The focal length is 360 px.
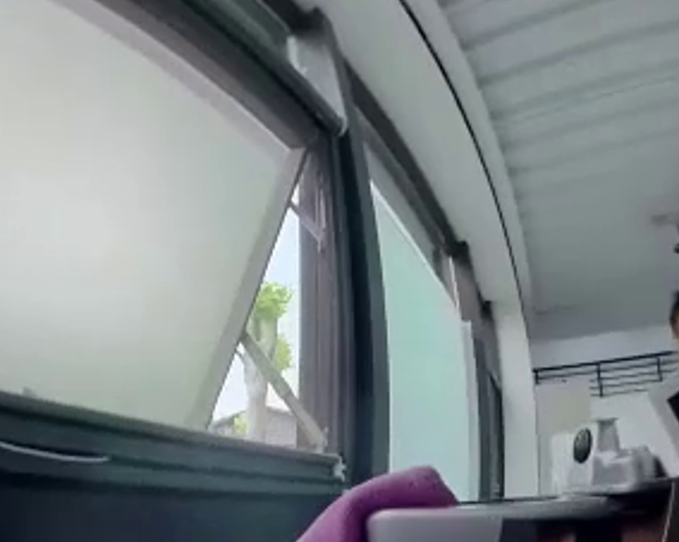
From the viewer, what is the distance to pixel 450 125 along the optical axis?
181.2cm

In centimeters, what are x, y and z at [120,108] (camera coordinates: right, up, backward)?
(-34.5, 31.1, -56.7)

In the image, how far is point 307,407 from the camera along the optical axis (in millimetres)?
587

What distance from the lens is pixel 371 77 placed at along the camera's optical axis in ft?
5.17

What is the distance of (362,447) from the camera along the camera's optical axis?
534mm

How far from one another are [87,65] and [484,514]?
76.3 cm

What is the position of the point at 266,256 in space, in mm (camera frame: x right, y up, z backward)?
(-150, 33, -786)

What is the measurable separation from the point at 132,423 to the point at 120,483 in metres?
0.05

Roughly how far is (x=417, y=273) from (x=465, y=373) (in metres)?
0.85

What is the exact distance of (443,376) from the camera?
5.128 ft

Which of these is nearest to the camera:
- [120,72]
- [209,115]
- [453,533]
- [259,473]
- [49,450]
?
[453,533]

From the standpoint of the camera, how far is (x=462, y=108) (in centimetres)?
181.3

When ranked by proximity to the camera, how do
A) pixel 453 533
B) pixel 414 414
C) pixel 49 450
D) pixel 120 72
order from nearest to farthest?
pixel 453 533 → pixel 49 450 → pixel 120 72 → pixel 414 414

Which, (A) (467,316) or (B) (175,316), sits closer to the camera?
(B) (175,316)

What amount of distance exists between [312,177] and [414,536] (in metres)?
0.77

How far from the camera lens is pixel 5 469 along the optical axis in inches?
5.11

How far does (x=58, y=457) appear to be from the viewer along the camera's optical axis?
16.3 cm

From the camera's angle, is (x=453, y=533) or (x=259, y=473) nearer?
(x=453, y=533)

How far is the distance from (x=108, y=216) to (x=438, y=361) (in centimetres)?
135.1

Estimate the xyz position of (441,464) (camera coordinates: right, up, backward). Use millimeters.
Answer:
(438, -702, -1343)

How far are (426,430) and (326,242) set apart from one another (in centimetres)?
83.4

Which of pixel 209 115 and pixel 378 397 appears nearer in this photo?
pixel 378 397

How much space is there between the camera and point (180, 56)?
653mm
